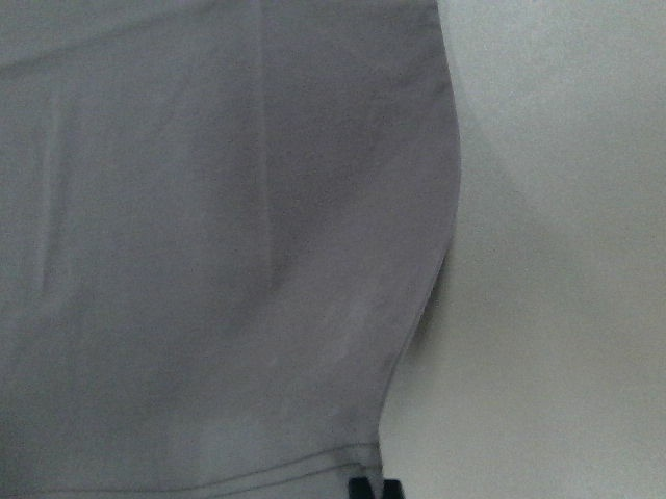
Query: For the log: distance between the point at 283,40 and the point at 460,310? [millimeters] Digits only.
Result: 200
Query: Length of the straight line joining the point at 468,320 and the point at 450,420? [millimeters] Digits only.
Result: 57
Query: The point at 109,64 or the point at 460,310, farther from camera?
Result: point at 109,64
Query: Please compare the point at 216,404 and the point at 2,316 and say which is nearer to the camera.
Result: point at 216,404
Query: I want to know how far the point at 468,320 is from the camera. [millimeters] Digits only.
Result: 268
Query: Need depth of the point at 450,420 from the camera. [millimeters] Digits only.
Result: 268
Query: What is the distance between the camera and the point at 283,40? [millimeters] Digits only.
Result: 307
